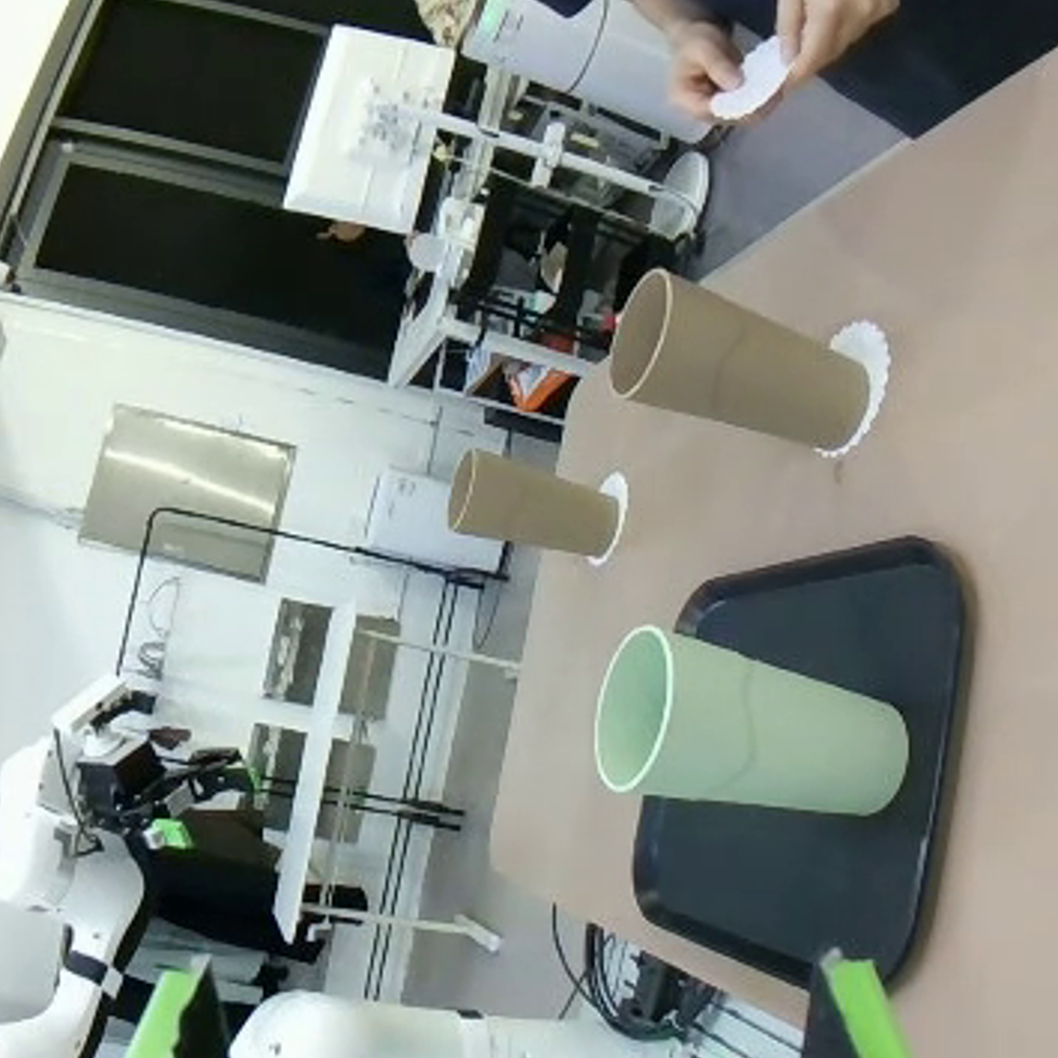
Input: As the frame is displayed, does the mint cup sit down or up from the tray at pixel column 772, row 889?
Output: up
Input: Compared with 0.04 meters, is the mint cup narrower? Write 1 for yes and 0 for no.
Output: 0
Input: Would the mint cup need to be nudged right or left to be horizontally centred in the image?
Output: left
